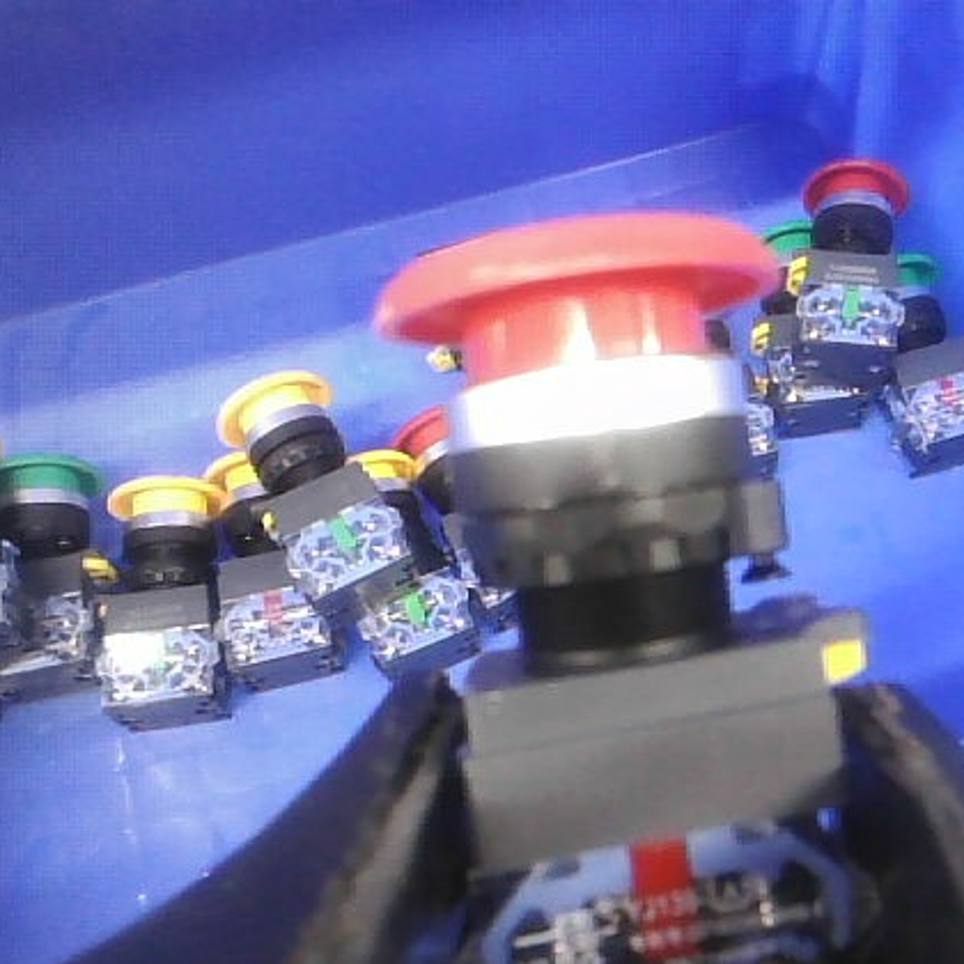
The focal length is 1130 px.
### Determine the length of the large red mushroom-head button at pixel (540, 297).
Roughly 4.0 centimetres.

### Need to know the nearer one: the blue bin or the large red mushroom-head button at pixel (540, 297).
The large red mushroom-head button.

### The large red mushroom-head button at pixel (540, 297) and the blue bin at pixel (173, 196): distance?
Roughly 36.6 centimetres.

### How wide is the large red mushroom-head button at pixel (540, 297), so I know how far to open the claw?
Roughly 1.3 centimetres.

